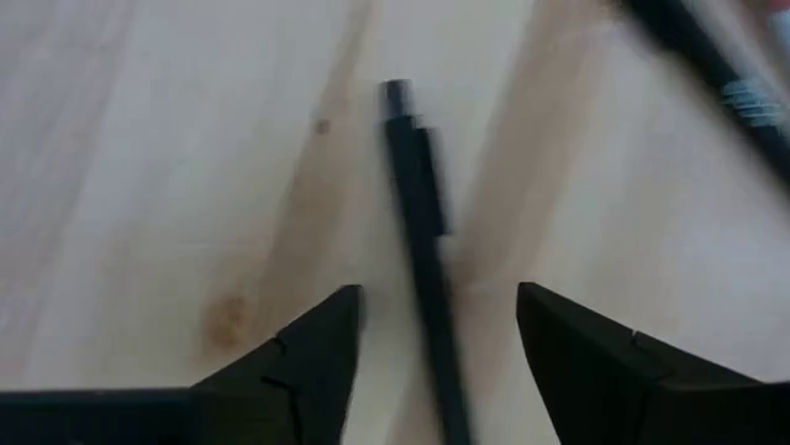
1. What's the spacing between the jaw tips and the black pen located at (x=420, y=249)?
roughly 14 mm
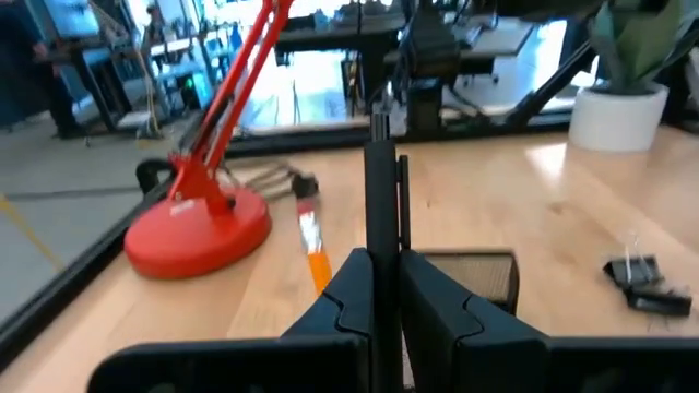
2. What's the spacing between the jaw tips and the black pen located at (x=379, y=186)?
roughly 25 mm
